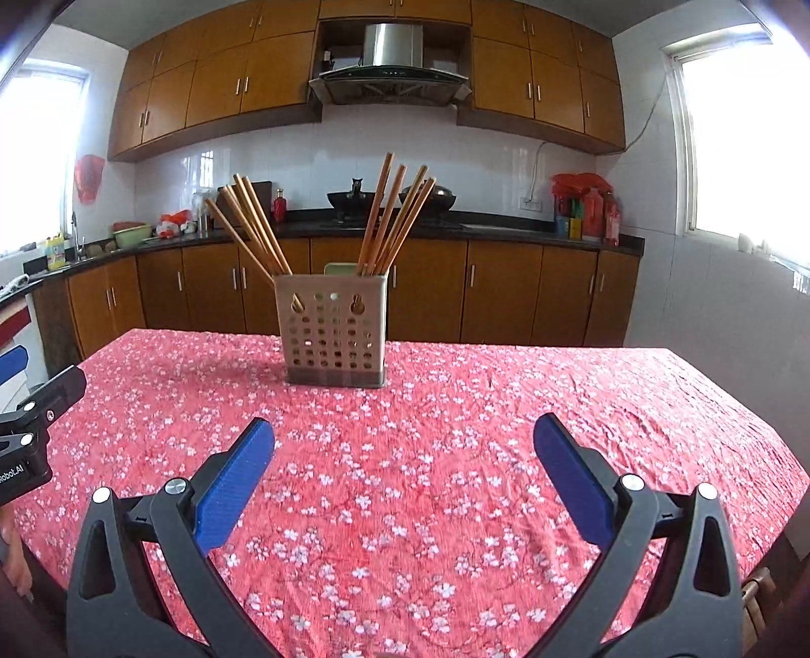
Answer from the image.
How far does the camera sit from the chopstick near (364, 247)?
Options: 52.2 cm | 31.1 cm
31.1 cm

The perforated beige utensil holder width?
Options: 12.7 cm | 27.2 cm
12.7 cm

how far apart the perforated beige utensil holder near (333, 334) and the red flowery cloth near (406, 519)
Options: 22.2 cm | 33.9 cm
22.2 cm

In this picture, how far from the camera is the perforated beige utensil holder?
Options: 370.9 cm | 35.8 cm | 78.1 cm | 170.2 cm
35.8 cm

